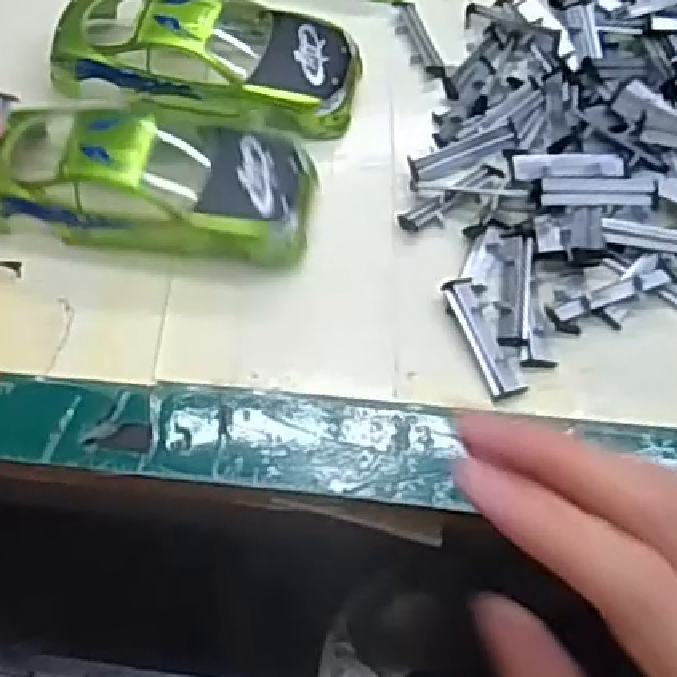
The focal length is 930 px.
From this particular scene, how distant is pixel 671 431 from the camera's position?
0.33 metres

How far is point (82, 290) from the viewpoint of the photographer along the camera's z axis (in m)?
0.34

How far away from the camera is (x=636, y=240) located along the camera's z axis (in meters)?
0.34

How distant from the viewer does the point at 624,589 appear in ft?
0.71

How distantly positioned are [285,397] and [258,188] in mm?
75

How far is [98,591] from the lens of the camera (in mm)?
1287

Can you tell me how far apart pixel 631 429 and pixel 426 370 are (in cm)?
6.5

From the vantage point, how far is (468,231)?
13.86 inches

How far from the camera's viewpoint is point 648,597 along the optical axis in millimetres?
216

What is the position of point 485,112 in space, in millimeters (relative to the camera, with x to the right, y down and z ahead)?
(57, -90, 372)

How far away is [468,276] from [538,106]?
7.9cm

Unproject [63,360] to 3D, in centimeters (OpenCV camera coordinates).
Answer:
(-9.9, 0.8, 32.7)

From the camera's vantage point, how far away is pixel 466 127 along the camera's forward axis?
0.37 m

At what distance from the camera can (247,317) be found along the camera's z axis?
1.096ft

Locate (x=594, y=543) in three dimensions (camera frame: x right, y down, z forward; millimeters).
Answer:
(52, 41, 218)
